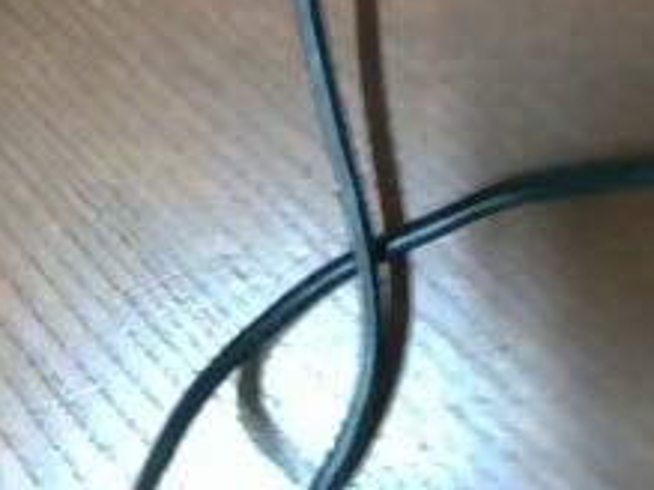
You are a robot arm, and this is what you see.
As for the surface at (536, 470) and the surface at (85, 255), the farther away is the surface at (85, 255).
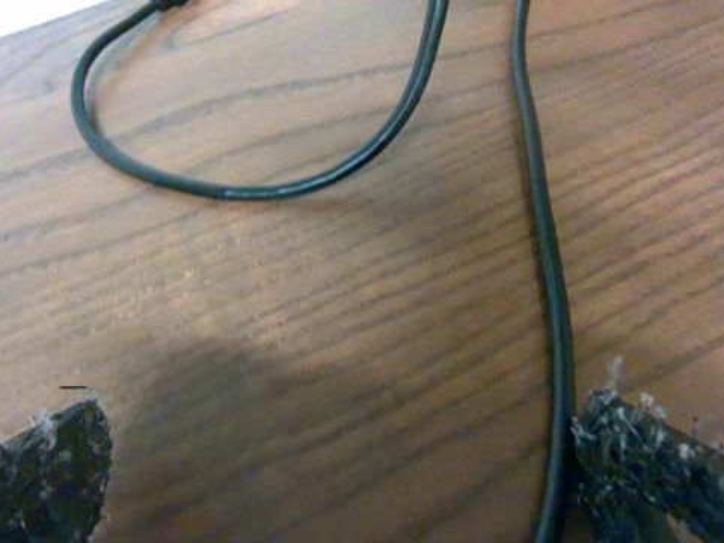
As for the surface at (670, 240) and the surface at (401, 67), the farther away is the surface at (401, 67).
